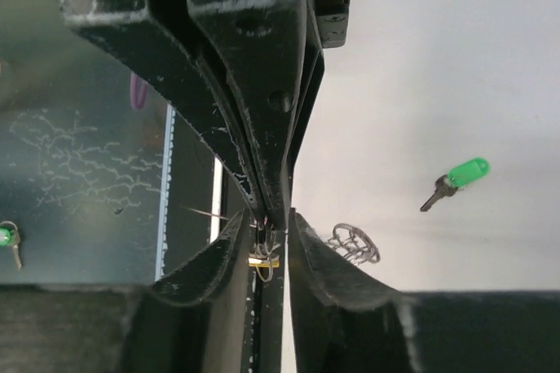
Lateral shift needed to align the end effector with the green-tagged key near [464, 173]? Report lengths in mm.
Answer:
Looks like 226 mm right.
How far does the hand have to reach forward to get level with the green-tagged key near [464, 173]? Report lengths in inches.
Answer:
The green-tagged key near [464, 173] is 7 in ahead.
